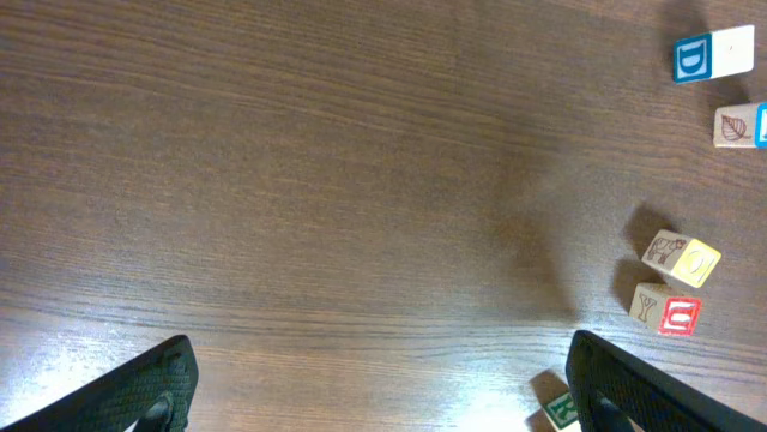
### Would the pale block at (738, 119) mostly fit inside a crop of the image's right half?
yes

### Splitting the image down the middle, would the right piece hold less or more of the pale block at (738, 119) than the left piece?
more

